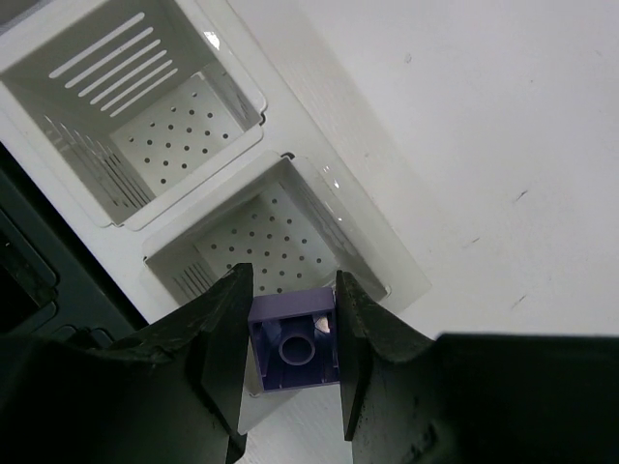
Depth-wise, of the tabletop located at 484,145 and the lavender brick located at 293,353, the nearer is the lavender brick.
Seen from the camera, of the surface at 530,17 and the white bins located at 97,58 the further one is the surface at 530,17.
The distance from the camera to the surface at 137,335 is 0.08 m.
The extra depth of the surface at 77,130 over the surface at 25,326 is 0.04 m.
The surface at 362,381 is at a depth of 0.07 m.
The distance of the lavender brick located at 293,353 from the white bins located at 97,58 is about 0.16 m.
